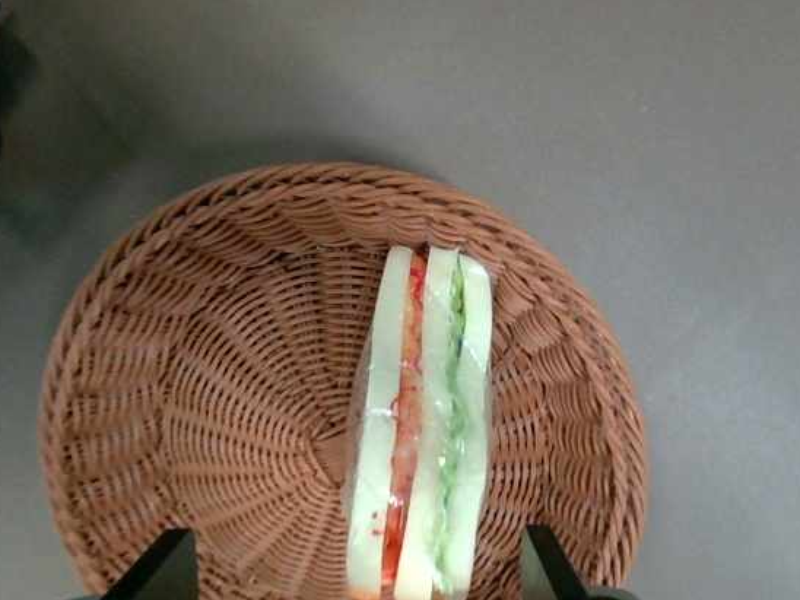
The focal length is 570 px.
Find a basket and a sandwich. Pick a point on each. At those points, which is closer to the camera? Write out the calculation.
Basket: pixel (199, 390), depth ≈ 30.5 cm
Sandwich: pixel (419, 435), depth ≈ 20.5 cm
Comparison: 20.5 < 30.5
Answer: sandwich
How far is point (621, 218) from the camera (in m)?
0.286
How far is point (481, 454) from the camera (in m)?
0.211
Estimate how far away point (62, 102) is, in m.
0.296
